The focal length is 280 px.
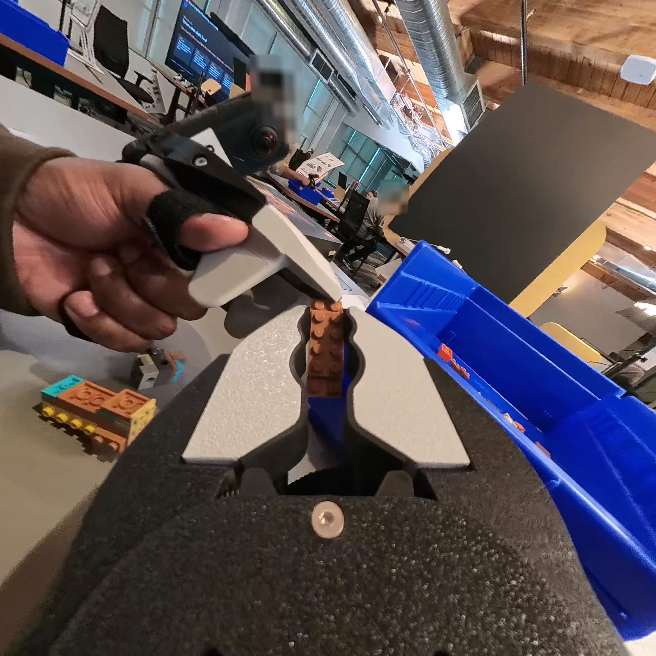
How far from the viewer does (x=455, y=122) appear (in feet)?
13.183

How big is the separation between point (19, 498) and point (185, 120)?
223mm

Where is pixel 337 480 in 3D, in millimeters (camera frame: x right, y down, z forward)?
(7, 116, 208)

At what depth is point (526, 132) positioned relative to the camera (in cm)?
54.1

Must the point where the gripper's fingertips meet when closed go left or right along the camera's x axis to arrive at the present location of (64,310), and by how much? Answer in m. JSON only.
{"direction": "left", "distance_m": 0.138}

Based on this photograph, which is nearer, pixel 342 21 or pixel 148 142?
pixel 148 142

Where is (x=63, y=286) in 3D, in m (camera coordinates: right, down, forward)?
(-0.139, -0.022, 0.144)

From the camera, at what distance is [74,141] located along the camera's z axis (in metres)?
0.437

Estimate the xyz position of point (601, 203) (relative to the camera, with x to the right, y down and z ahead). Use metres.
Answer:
(0.468, -0.213, 0.471)

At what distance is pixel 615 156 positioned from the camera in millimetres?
492

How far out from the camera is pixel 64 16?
8.209ft

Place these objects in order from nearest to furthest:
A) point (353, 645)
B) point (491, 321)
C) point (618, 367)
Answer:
1. point (353, 645)
2. point (491, 321)
3. point (618, 367)

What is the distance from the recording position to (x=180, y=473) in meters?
0.060

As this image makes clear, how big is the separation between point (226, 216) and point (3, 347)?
16.1cm

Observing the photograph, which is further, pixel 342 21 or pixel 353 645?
pixel 342 21

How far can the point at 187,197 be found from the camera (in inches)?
5.02

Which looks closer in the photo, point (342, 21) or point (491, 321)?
point (491, 321)

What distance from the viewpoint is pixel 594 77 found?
311.9 cm

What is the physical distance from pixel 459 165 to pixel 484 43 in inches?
199.91

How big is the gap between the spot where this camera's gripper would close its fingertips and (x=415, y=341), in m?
0.070

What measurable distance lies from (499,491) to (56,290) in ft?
0.669

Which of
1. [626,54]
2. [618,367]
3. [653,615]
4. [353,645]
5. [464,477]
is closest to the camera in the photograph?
[353,645]

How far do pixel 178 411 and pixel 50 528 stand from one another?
11.2 cm

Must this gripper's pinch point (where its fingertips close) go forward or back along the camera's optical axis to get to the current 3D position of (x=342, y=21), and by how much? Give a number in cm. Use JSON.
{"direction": "forward", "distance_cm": 406.4}

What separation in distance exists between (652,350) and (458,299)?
1406 mm

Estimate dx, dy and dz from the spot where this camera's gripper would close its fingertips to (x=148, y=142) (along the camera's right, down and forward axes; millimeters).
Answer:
(-102, -97, 12)

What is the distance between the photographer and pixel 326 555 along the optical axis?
0.045 m
